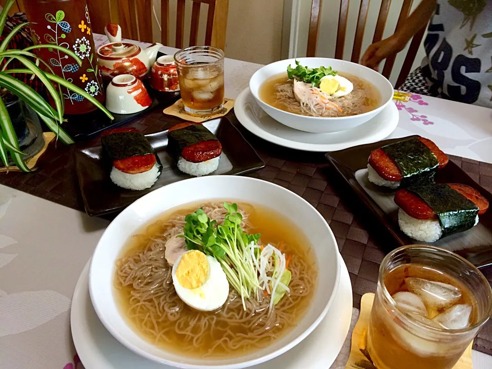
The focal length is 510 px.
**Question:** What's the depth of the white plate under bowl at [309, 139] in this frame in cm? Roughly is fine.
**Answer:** around 70 centimetres

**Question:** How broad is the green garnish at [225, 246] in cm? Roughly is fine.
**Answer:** around 5 centimetres

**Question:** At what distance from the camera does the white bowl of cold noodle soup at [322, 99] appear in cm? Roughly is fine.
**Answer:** around 73 centimetres

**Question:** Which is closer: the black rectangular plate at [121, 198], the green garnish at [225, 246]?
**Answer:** the green garnish

